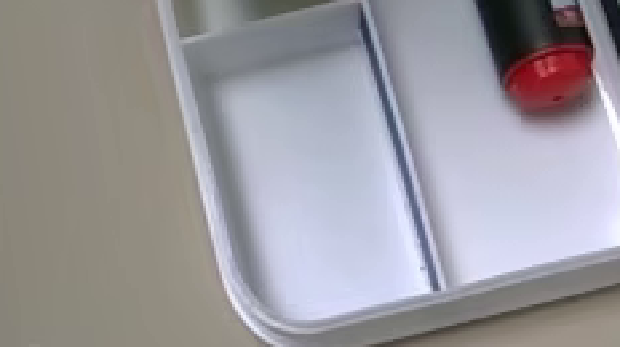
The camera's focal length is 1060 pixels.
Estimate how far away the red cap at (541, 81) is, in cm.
19.1
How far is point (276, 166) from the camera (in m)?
0.206
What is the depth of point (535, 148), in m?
0.203
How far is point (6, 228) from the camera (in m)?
0.208
